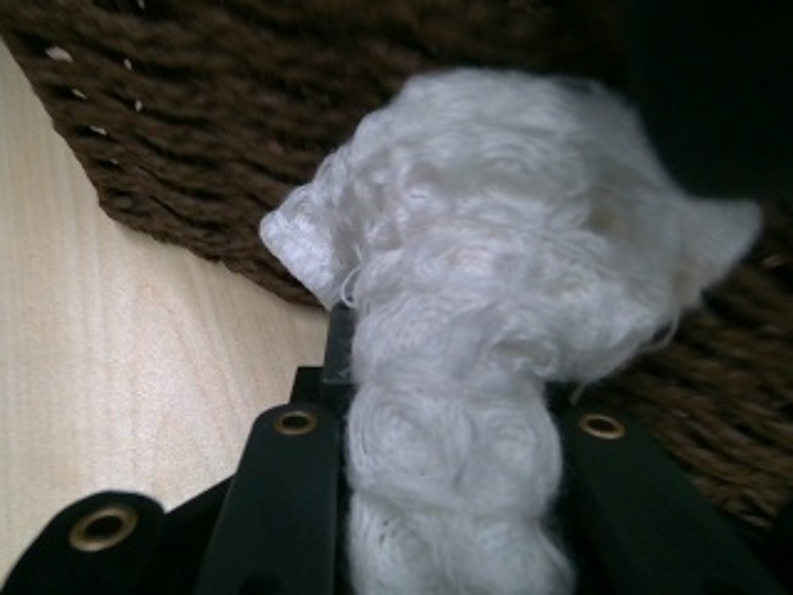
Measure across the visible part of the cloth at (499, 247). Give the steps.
Physical size: about 5.9 cm
Opposite edges: (347, 536), (587, 82)
Size in the image = sqrt((587 - 347)^2 + (536 - 82)^2) = 514 px
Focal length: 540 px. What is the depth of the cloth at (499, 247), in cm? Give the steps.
Distance = focal length * physical size / size in the image = 540 * 5.9 / 514 = 6.2 cm
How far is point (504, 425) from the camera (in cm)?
6.5
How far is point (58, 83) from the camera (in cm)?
11.2
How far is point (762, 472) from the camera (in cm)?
9.7
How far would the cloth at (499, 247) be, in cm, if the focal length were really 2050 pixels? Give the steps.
Distance = focal length * physical size / size in the image = 2050 * 5.9 / 514 = 23.5 cm
